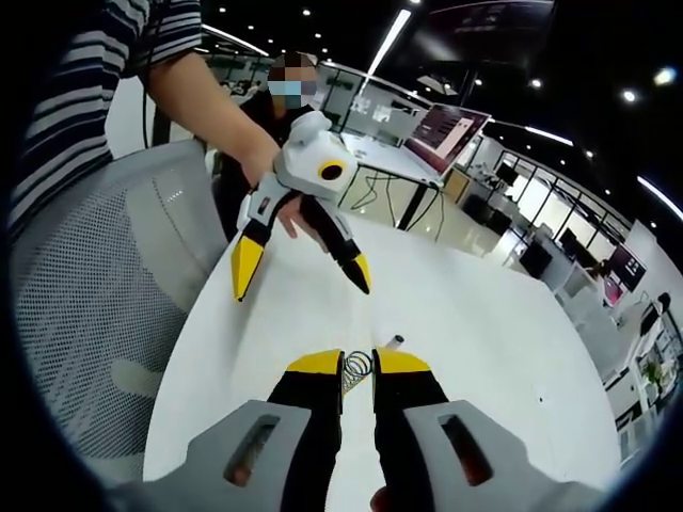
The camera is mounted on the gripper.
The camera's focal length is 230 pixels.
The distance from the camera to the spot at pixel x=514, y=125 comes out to 362 cm.
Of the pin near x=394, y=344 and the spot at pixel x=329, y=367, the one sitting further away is the pin near x=394, y=344.
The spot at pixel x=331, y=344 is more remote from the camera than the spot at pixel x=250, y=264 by 9 cm.
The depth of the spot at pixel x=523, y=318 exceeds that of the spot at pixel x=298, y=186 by 24 cm.
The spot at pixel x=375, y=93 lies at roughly 422 cm from the camera.
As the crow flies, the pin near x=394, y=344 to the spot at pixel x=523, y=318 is 49 cm.
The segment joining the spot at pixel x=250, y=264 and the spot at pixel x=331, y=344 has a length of 14 cm.
